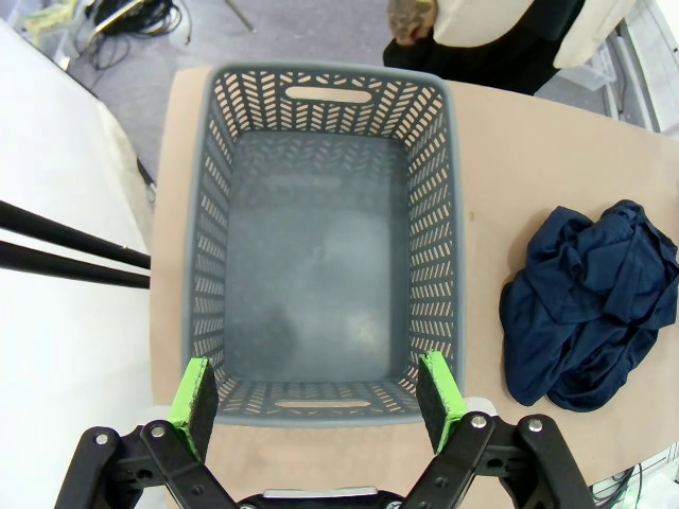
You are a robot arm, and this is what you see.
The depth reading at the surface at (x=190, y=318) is 279 mm.
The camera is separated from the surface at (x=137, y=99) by 1313 mm.
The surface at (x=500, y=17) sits 492 mm from the camera.
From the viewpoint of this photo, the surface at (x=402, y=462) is 404 mm away.
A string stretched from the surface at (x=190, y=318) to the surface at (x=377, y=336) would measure 210 mm.
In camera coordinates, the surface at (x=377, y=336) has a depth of 415 mm.
